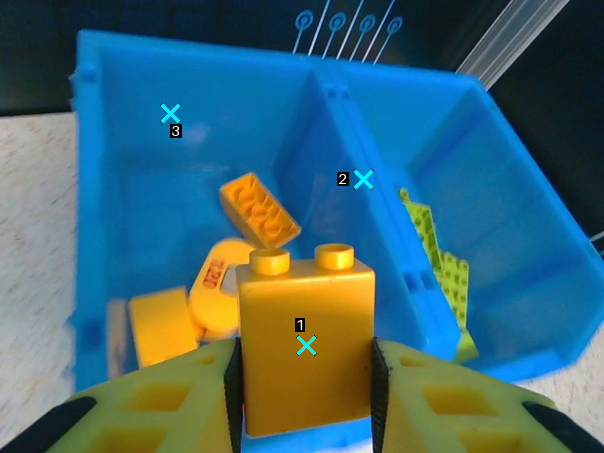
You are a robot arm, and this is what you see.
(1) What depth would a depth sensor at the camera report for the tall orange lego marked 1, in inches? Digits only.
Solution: 3.4
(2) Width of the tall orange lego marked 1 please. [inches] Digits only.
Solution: 1.2
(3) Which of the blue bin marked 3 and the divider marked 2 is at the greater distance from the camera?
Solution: blue bin
